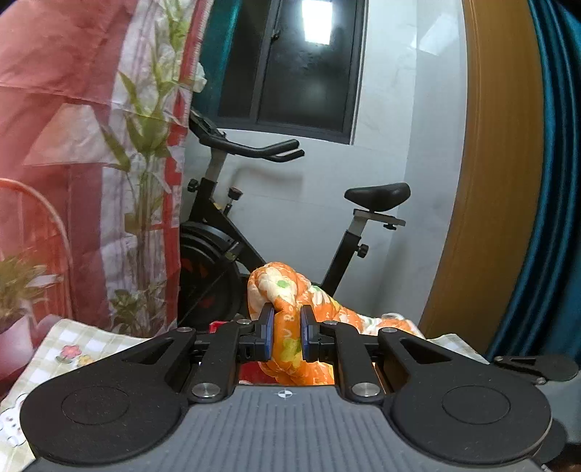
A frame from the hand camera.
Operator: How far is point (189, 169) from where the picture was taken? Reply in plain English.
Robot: Maybe 105.8 centimeters.
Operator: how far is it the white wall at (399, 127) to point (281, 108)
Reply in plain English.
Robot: Around 60.8 centimeters.
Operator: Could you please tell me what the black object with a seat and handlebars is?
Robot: An exercise bike
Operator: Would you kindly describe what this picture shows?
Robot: A black two-fingered gripper is in front of a crumpled orange and white patterned item on a table, with an exercise bike, a white wall, a dark window and curtains behind it.
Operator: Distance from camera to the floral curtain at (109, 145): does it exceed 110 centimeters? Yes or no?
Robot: No.
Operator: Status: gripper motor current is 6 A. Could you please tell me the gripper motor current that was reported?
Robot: The reported gripper motor current is 6 A.
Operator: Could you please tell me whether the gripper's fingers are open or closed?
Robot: Slightly open
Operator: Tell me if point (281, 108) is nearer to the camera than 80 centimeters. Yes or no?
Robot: No.
